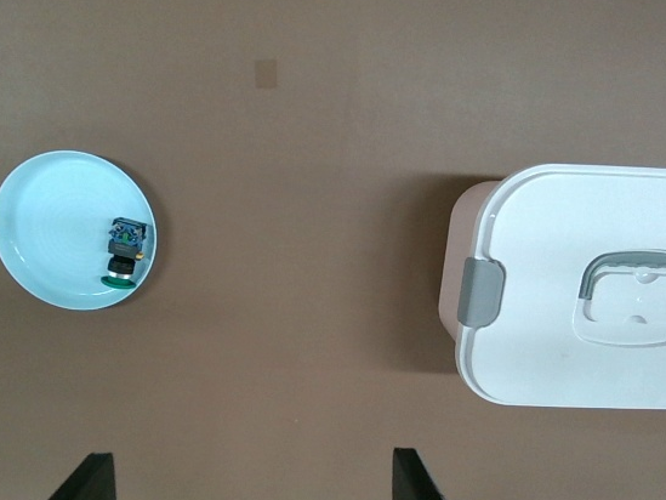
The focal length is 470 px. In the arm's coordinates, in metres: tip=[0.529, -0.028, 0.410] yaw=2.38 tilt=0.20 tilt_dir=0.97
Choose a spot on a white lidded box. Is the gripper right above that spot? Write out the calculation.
White lidded box: at (550, 227)
Where the gripper would land: (265, 235)
Error right in the picture: about 0.256 m
Error up in the picture: about 0.030 m
Picture right, in the arm's axes = (cos(yaw), sin(yaw)) = (cos(2.38), sin(2.38)) = (-0.724, 0.690)
Picture up, in the arm's axes = (-sin(yaw), cos(yaw)) = (-0.690, -0.724)
Move = error right * picture right + error up * picture up = 0.256 * (-0.724, 0.690) + 0.030 * (-0.690, -0.724) = (-0.206, 0.155) m
New position = tip + move = (0.529, -0.028) + (-0.206, 0.155) = (0.323, 0.127) m
Length of the move = sqrt((-0.206)^2 + 0.155^2) = 0.258 m
Lined up (within 0.02 m)? 0.258 >= 0.02, so no
